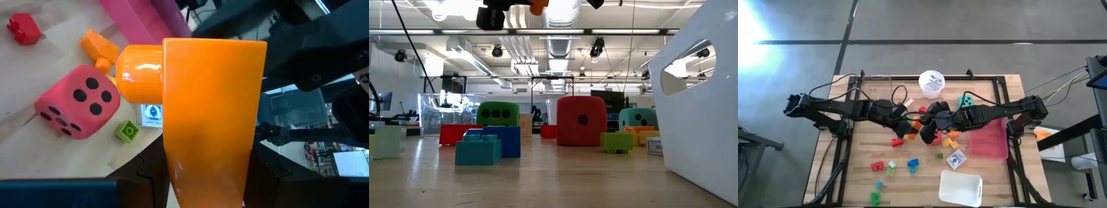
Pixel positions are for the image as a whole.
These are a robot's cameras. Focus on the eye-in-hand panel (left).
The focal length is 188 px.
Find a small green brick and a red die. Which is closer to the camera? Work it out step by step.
Small green brick: pixel (128, 131), depth ≈ 36.0 cm
Red die: pixel (77, 104), depth ≈ 23.5 cm
Compare the depths: 23.5 < 36.0
Closer to the camera: red die
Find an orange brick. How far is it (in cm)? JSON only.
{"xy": [207, 115], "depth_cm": 7.3}
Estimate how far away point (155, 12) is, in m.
0.53
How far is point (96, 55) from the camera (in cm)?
34.0
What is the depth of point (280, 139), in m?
0.72
